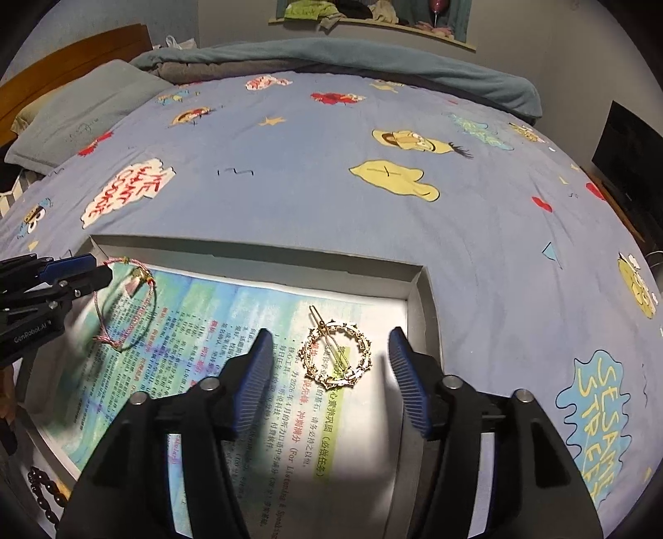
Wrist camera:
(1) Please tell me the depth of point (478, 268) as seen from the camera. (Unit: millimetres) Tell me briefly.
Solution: Looks like 181 millimetres.
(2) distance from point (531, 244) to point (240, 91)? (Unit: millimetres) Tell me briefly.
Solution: About 744 millimetres, straight-line.
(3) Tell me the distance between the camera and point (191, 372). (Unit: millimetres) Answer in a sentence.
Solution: It's about 130 millimetres away.
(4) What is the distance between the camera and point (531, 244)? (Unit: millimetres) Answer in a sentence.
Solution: It's roughly 204 millimetres from the lens.
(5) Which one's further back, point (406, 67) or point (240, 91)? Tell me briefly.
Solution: point (406, 67)
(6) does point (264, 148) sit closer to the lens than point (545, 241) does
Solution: nope
